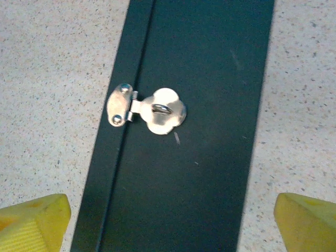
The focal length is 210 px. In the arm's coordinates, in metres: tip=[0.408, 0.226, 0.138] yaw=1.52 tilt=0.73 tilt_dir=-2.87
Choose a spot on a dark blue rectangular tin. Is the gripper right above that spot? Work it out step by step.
Dark blue rectangular tin: at (210, 79)
Spot straight below the gripper: (171, 204)
Offset right in the picture ≈ 0.020 m
Offset up in the picture ≈ 0.057 m
Picture right, in the arm's axes = (cos(yaw), sin(yaw)) = (cos(1.52), sin(1.52)) = (0.051, 0.999)
Picture up, in the arm's axes = (-sin(yaw), cos(yaw)) = (-0.999, 0.051)
Move = offset right * picture right + offset up * picture up = 0.020 * (0.051, 0.999) + 0.057 * (-0.999, 0.051) = (-0.056, 0.023) m
Target = tip + move = (0.408, 0.226) + (-0.056, 0.023) = (0.352, 0.249) m
Length of the move = sqrt((-0.056)^2 + 0.023^2) = 0.061 m
Lined up (within 0.02 m)? 0.061 >= 0.02, so no
